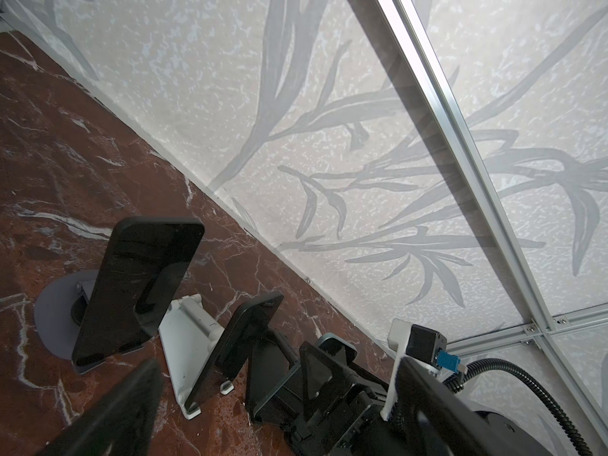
Give the 3D distance separating the grey round stand at (51, 312) and pixel (498, 251). In mm, please.
Around 771 millimeters
Compute the norm of the vector from pixel (423, 74) to pixel (257, 238). In mm, please.
Around 396 millimeters
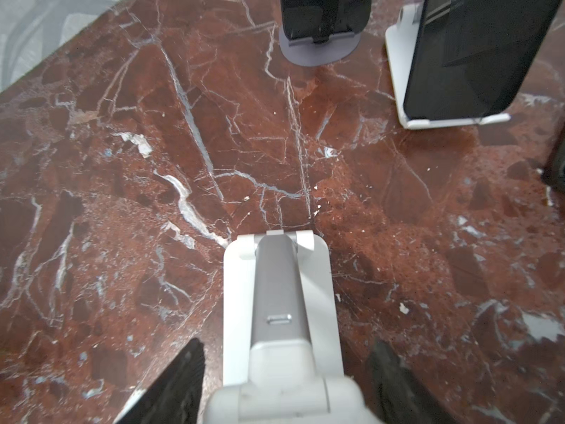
Give the 3D distance separating pixel (465, 321) and pixel (452, 81). In mm, please.
Around 149 millimeters
Compute the norm of the vector from pixel (356, 115) to pixel (105, 263). In mm, please.
Around 247 millimeters
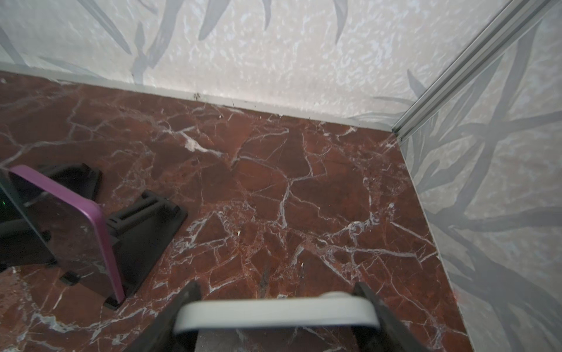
Give the 3D distance separating the white-edged phone at (274, 314) and pixel (462, 203). In mm, please.
Around 460 millimeters
Compute the norm of the vector from pixel (493, 262) to pixel (197, 80). In mm, please.
Around 600 millimeters
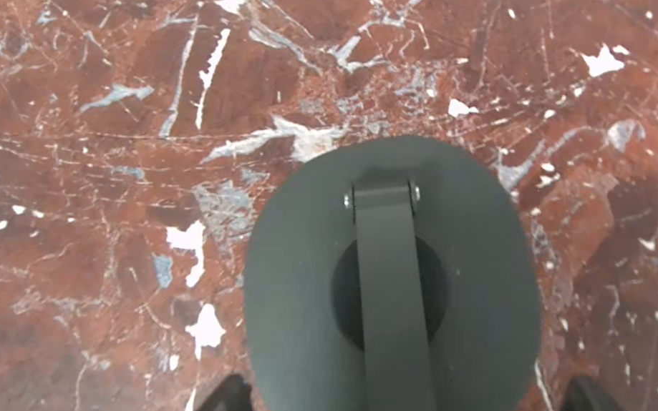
Give the 3D distance separating pixel (22, 299) and the marble at (105, 62). In mm, please.
Around 69 millimeters
Compute the norm of the vector from pixel (592, 170) to pixel (87, 175). In mm, please.
Around 153 millimeters
